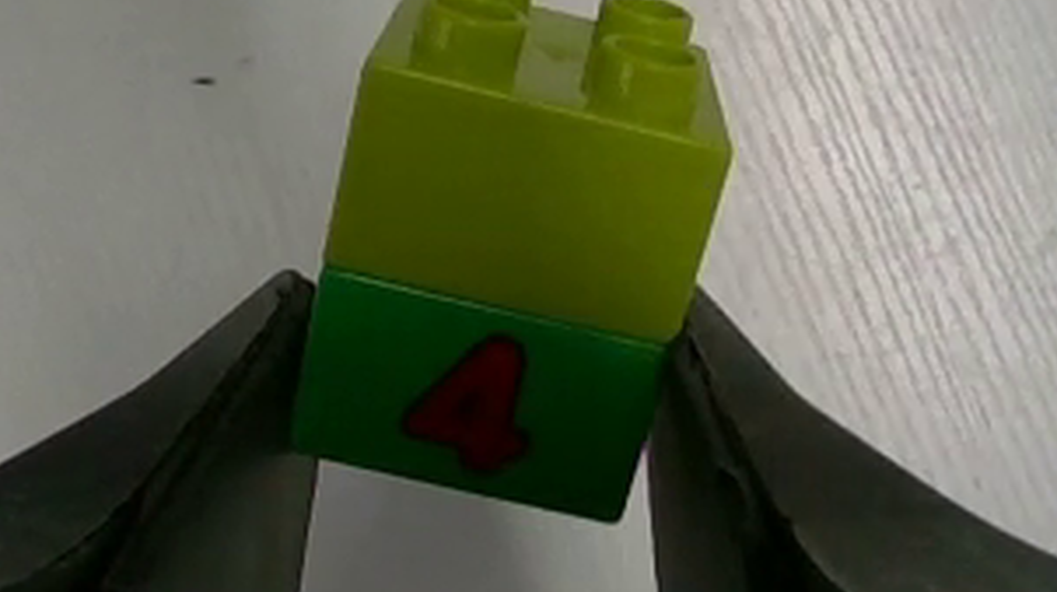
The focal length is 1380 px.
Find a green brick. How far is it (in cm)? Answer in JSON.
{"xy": [428, 387], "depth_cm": 12.2}
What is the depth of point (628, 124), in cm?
11.4
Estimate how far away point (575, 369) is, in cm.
12.1
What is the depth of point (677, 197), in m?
0.12
